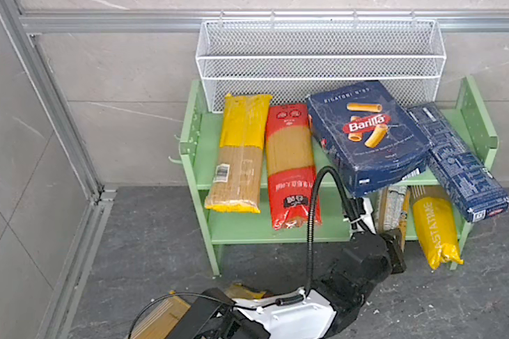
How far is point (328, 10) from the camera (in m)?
0.92
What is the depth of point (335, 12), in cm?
92.2
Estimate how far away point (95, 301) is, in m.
1.03
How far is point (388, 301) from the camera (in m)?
1.02
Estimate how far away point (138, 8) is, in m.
0.92
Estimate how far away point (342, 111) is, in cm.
88.0
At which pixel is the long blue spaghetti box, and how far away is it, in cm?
(479, 197), 78.2 cm
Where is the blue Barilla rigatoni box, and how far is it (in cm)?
(377, 141), 83.4 cm
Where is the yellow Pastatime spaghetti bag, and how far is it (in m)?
(435, 221), 0.942 m
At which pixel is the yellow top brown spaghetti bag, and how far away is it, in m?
(239, 172), 0.826 m
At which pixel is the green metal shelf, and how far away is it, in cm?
(481, 133), 82.3 cm
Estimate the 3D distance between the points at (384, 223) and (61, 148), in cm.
74.5
